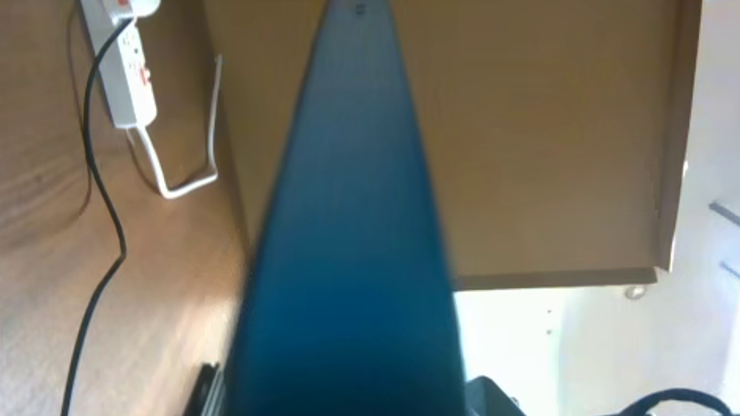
- which one is more distant pixel (728, 60) or pixel (669, 292)
- pixel (669, 292)
- which one is more distant pixel (713, 54) or pixel (41, 322)
- pixel (713, 54)
- which one is more distant pixel (144, 93) or pixel (562, 30)
- pixel (562, 30)
- What distance separates pixel (732, 311) from the camera (m)?
- 3.17 metres
